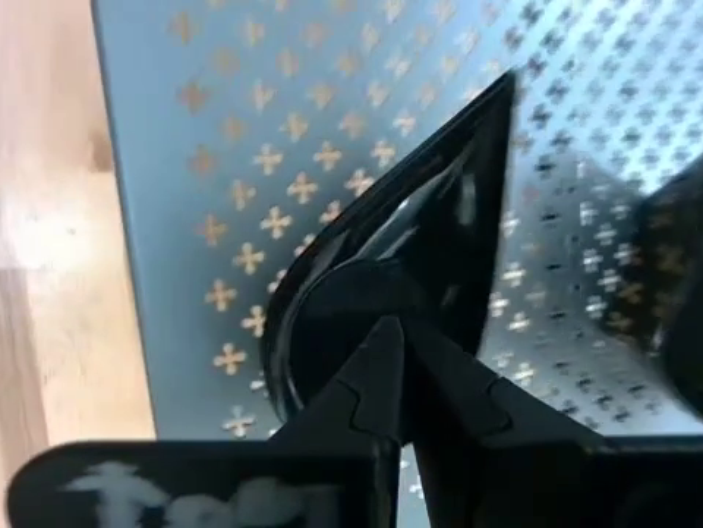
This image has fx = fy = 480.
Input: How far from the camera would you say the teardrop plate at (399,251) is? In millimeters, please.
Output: 133 millimeters
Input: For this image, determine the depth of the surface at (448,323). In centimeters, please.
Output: 14 centimeters
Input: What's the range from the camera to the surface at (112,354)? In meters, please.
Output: 0.25 meters
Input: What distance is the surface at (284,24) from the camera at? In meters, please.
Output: 0.12 meters
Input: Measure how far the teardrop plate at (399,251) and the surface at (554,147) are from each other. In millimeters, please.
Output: 66 millimeters
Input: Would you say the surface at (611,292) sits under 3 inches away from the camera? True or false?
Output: false
